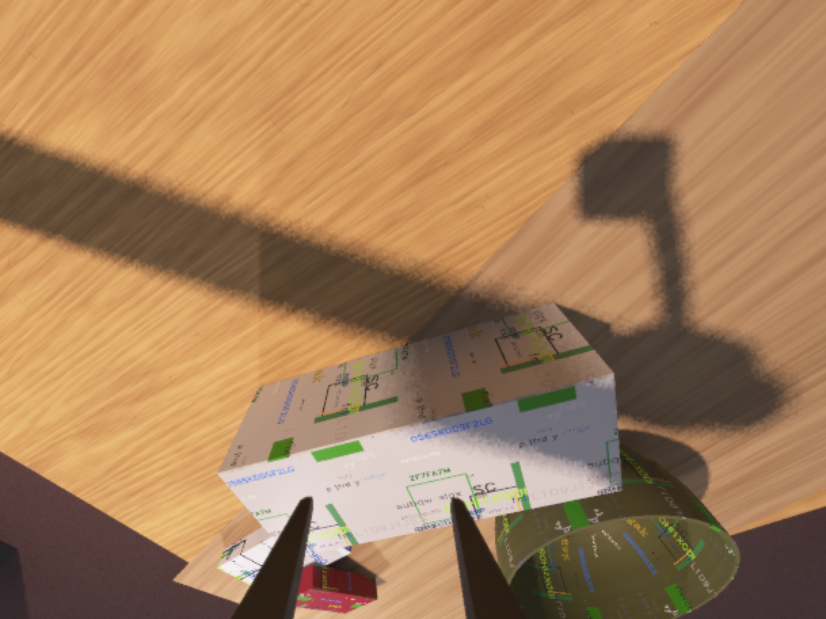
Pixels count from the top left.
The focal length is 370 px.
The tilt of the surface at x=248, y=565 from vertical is 90°.
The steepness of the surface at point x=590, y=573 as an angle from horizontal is 78°.
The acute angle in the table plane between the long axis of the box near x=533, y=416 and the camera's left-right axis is 17°.
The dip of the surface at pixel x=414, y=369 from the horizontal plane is 90°.
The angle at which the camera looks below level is 62°.
